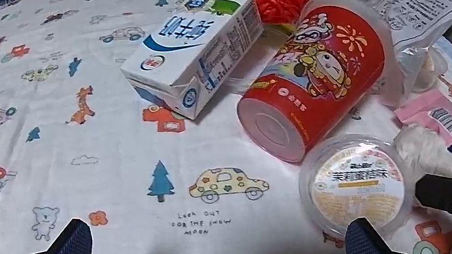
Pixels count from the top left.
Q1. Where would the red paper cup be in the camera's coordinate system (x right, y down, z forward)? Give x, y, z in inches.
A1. (3.1, -2.1, 7.5)

